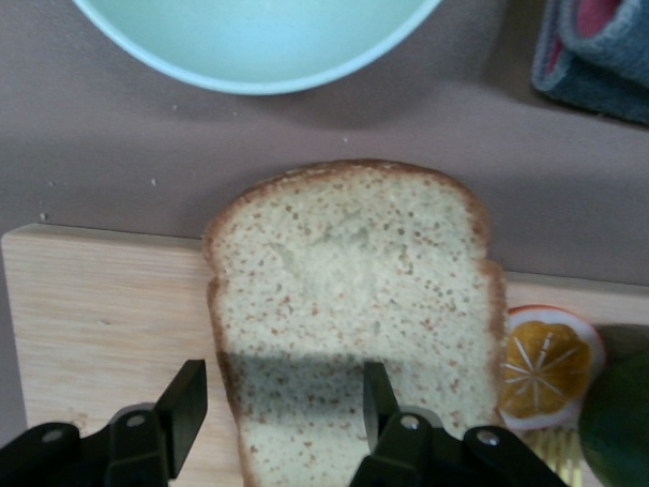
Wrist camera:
The distance from the fingertips to the orange slice located at (x=555, y=350) is 4.3 in.
Depth aside, aligning with the avocado located at (x=617, y=414) needs a move of 4.6 in to the right and 0.1 in down.
